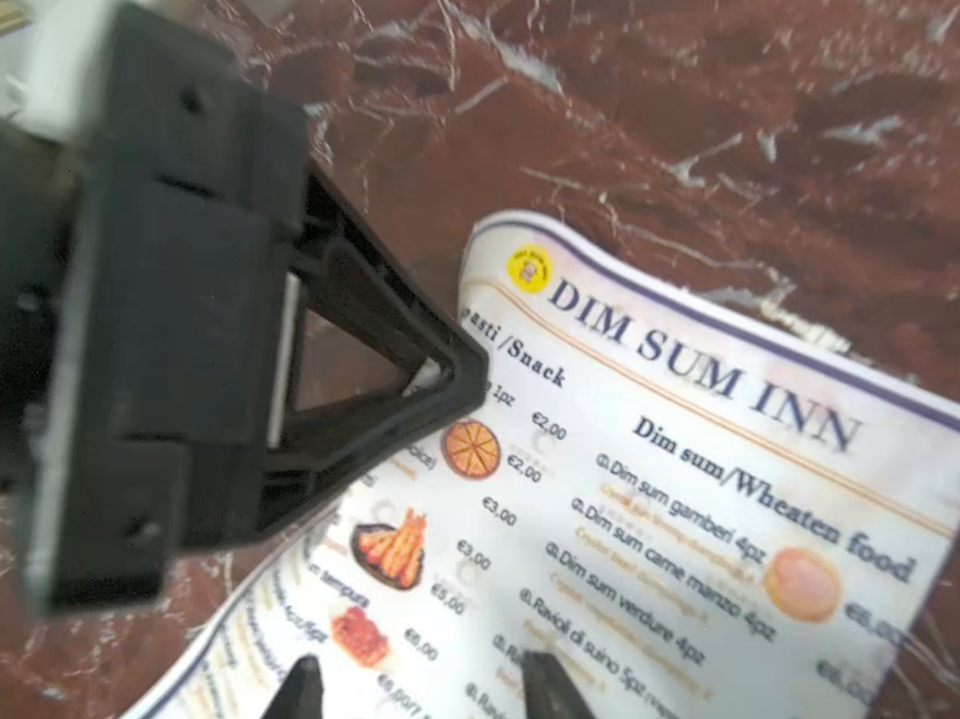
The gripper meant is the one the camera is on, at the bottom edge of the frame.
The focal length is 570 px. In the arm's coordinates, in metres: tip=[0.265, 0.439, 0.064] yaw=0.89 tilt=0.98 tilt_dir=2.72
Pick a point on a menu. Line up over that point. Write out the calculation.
Menu: pixel (673, 562)
Where the gripper would land: (498, 679)
Gap right in the picture ~ 0.043 m
Gap up in the picture ~ 0.023 m
Picture right, in the arm's axes = (cos(yaw), sin(yaw)) = (cos(0.89), sin(0.89)) = (0.629, 0.777)
Picture up, in the arm's axes = (-sin(yaw), cos(yaw)) = (-0.777, 0.629)
Move = gap right * picture right + gap up * picture up = 0.043 * (0.629, 0.777) + 0.023 * (-0.777, 0.629) = (0.009, 0.048) m
New position = tip + move = (0.265, 0.439) + (0.009, 0.048) = (0.274, 0.487) m
Distance to move = sqrt(0.009**2 + 0.048**2) = 0.049 m
Lined up already (within 0.02 m)? 0.049 >= 0.02, so no
